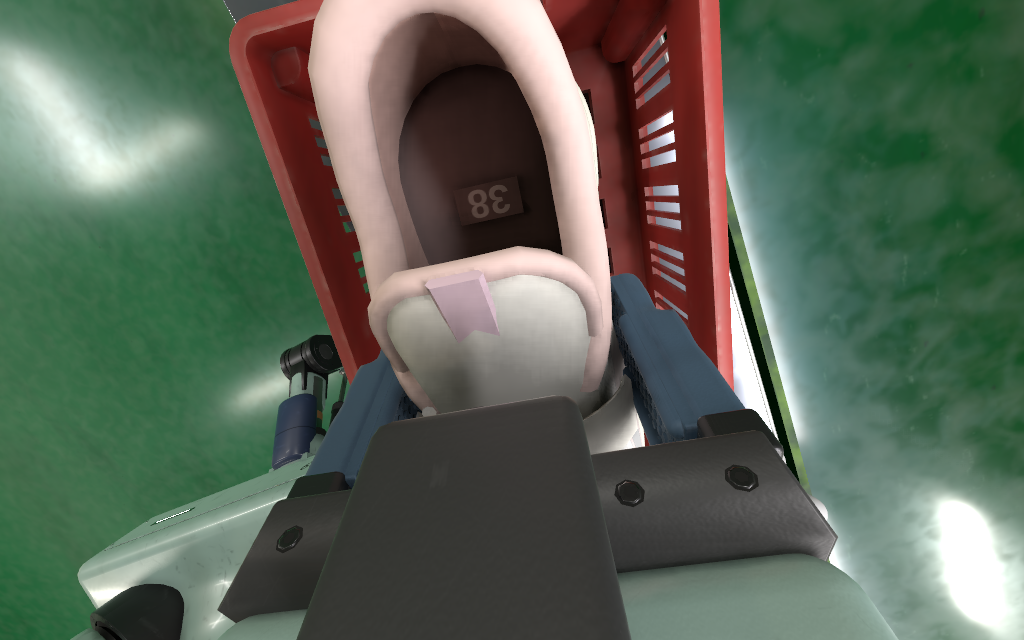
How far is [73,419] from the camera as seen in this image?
1374 mm

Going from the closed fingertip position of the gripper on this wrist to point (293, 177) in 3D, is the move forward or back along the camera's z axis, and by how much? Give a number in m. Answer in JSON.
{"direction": "forward", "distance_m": 0.052}

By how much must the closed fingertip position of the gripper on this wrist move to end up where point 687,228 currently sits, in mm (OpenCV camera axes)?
(105, -58, 77)

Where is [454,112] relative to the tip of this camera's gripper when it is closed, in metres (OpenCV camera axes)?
(-0.024, -0.081, -0.012)

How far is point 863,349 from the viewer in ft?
1.286

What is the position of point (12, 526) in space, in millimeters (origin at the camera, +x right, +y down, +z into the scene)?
(-2009, 830, 1549)

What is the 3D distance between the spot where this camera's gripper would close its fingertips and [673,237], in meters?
0.161

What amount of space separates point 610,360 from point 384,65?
11.5 centimetres

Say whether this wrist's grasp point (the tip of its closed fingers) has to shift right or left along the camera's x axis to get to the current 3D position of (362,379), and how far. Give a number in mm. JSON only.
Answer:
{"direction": "left", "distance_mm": 50}

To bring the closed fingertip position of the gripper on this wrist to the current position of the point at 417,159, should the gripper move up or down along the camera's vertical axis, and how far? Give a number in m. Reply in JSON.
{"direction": "up", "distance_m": 0.065}

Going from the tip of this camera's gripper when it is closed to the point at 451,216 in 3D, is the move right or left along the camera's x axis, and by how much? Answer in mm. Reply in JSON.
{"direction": "left", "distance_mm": 27}

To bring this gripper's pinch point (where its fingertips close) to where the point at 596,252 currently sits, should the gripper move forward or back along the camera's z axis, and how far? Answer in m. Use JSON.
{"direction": "back", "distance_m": 0.060}

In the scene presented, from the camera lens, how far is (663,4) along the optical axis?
210 mm

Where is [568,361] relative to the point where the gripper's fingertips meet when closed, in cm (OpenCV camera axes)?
(1.1, 0.8, -6.8)

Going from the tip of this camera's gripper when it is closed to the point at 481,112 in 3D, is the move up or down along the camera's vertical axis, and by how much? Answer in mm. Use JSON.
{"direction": "up", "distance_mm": 80}

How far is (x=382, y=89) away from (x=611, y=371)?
0.384 feet

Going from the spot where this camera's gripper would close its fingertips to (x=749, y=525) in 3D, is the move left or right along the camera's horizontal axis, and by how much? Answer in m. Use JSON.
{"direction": "right", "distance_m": 0.032}

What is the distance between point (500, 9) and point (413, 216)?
0.095 metres

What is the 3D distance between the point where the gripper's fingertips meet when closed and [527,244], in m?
0.034

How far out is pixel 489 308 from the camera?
0.069 metres
